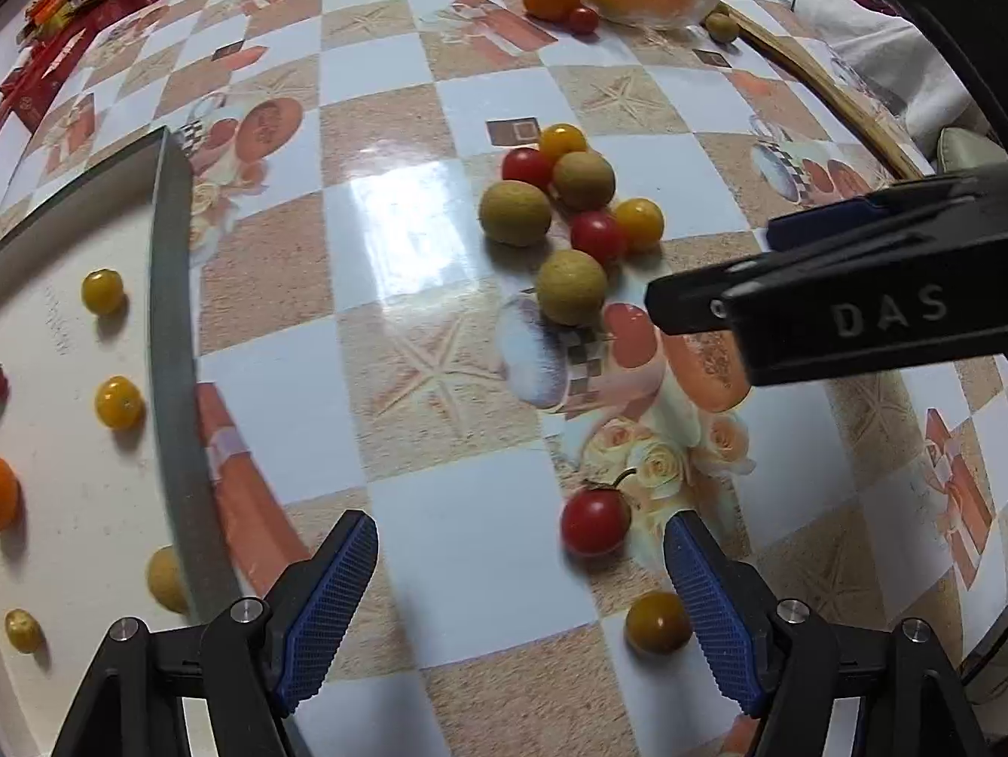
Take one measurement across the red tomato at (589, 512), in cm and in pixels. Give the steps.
True span: about 2.1 cm
Edges: (563, 509), (630, 517)
Span in pixels = sqrt((630 - 563)^2 + (517 - 509)^2) = 67 px
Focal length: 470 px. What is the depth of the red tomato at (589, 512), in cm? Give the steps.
Depth = focal length * true span / span in pixels = 470 * 2.1 / 67 = 14.7 cm
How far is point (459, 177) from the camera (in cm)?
18.8
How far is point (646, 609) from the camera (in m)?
0.132
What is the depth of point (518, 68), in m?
0.215
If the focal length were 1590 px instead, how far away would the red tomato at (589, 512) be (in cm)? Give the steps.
Depth = focal length * true span / span in pixels = 1590 * 2.1 / 67 = 49.8 cm
